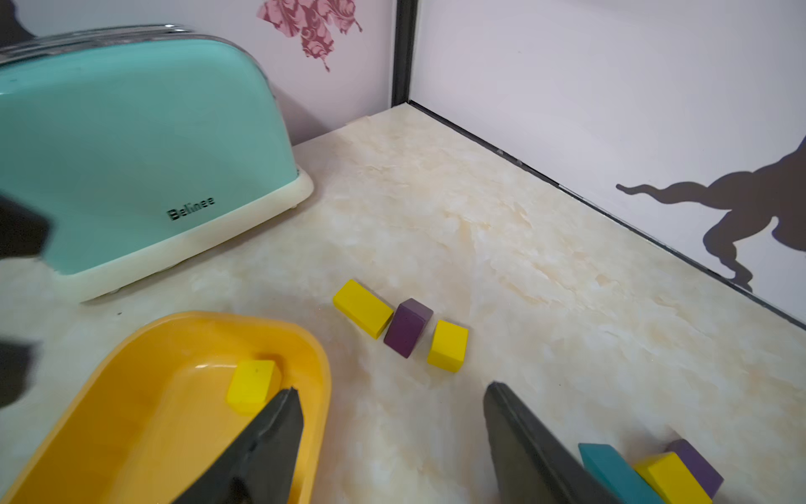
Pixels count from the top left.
The camera is separated from the orange-yellow tray seen at (147, 426) by 22.3 centimetres.
Measured point to point, the cube seen at (446, 355) and the mint toaster seen at (147, 148) are 31.9 centimetres apart.
Measured from the camera, the cube seen at (446, 355) is 25.1 centimetres away.
